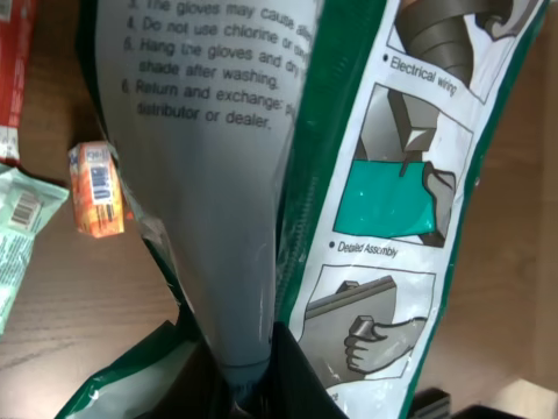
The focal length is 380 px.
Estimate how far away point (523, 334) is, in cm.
79.0
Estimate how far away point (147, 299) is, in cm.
37.5
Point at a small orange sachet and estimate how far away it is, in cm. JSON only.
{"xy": [97, 187], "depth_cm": 29.7}
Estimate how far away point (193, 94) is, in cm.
6.3
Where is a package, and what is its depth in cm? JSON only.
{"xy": [355, 175], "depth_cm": 9.3}
